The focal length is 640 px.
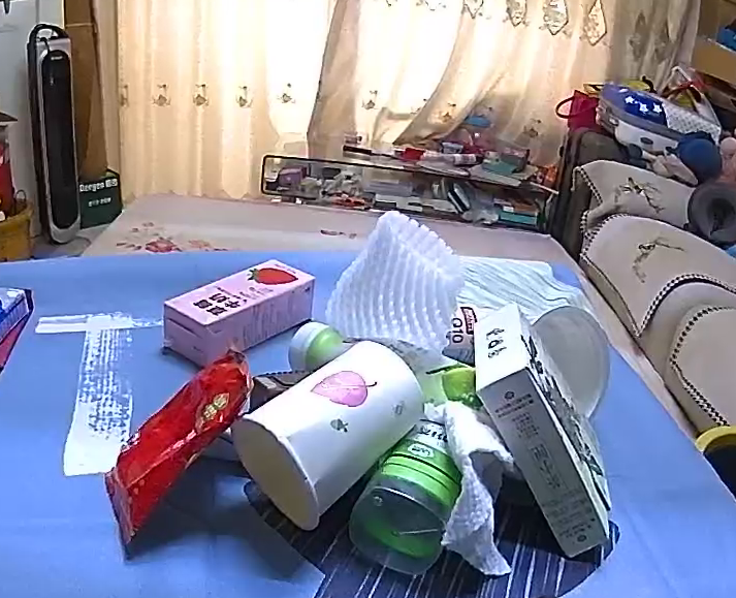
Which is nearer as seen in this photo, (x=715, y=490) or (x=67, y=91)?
(x=715, y=490)

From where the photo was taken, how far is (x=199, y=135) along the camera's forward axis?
2.873m

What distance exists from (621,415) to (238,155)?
106.00 inches

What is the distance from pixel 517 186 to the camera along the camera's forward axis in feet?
8.898

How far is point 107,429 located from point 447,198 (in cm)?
243.3

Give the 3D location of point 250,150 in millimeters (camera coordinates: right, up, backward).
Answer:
(-528, 714, -2931)

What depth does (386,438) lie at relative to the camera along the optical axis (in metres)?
0.310

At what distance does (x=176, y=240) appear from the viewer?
2.176 meters

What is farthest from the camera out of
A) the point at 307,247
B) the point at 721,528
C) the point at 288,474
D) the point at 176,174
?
the point at 176,174

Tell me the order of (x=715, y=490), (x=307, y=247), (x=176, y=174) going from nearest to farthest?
(x=715, y=490), (x=307, y=247), (x=176, y=174)

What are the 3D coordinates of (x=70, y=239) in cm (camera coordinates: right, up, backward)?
(-119.8, 28.5, -241.5)

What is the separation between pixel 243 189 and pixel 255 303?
8.556 ft

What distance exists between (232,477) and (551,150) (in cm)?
285.9

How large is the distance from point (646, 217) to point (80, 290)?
205.3 cm

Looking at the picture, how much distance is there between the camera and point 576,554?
33.2cm

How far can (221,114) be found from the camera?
2850 mm

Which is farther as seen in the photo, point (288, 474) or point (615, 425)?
point (615, 425)

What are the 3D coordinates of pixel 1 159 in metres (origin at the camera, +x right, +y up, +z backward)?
(-1.346, 0.596, -2.106)

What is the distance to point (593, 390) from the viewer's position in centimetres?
43.3

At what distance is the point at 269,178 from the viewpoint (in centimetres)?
274.6

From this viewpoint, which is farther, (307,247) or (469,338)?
(307,247)

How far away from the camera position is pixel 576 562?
327 mm

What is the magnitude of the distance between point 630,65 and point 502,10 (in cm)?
66.6
